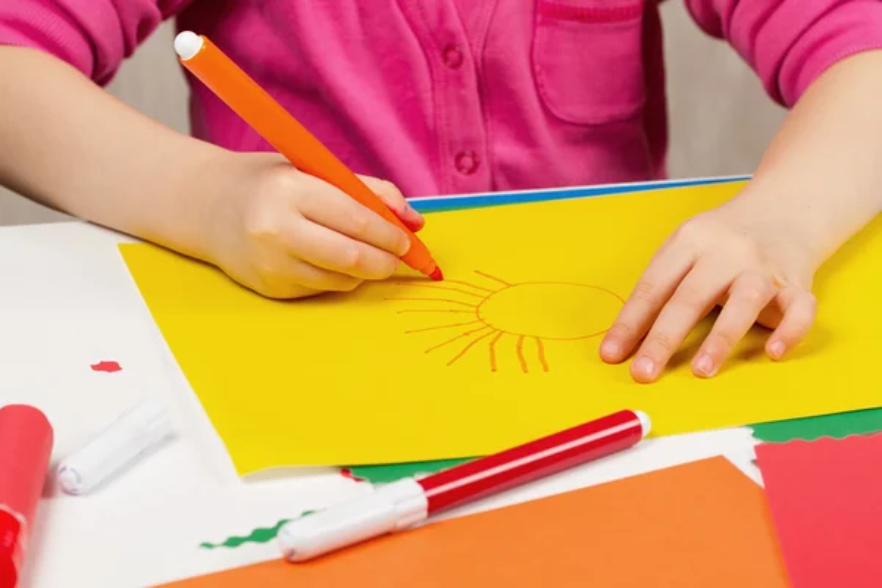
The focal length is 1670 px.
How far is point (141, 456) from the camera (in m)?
0.588
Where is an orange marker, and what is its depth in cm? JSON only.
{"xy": [290, 134], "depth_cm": 69.8}
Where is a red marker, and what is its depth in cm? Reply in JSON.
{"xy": [457, 487], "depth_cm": 55.5}
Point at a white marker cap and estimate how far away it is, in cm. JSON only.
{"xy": [355, 521], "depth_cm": 53.8}
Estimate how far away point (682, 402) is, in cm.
62.4
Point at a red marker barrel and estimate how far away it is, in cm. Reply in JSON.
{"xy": [535, 460], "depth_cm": 57.0}
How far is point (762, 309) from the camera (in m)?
0.685
